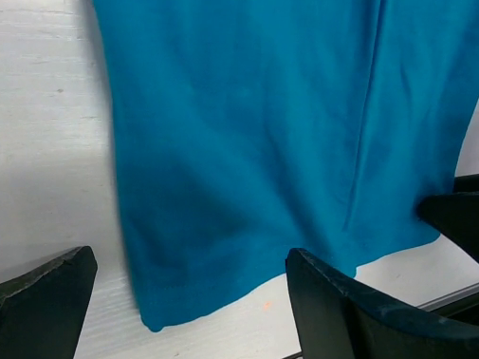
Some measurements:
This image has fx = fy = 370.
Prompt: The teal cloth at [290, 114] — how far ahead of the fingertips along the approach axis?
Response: 5.0 centimetres.

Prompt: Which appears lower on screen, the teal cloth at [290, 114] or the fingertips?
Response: The fingertips.

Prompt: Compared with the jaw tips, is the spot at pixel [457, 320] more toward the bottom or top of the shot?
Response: Bottom.

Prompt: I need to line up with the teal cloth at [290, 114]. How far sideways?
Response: Right 4.3 centimetres.

